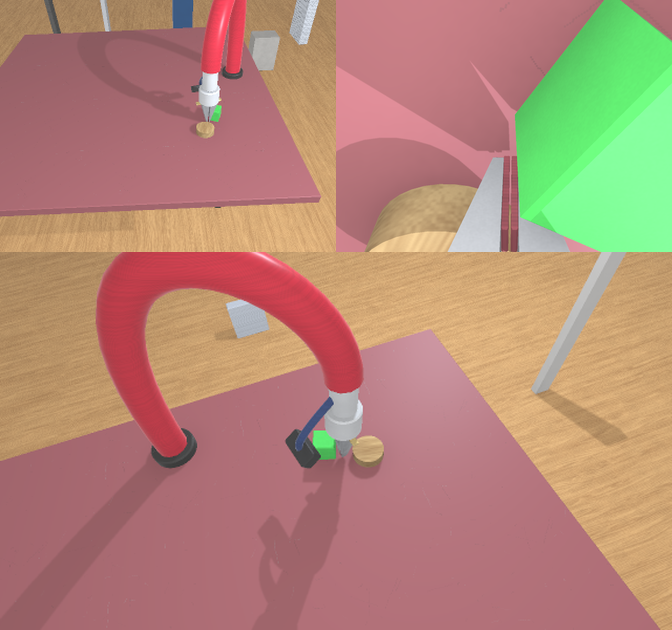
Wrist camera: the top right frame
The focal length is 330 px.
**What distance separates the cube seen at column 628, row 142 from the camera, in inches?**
2.2 inches

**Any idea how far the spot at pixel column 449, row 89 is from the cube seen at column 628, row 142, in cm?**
5.8 centimeters

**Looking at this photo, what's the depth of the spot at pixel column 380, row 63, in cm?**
9.3 centimeters

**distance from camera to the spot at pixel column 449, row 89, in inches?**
3.8 inches

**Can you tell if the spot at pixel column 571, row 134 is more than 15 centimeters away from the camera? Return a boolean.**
False

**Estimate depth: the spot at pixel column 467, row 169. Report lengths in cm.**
11.6 centimeters

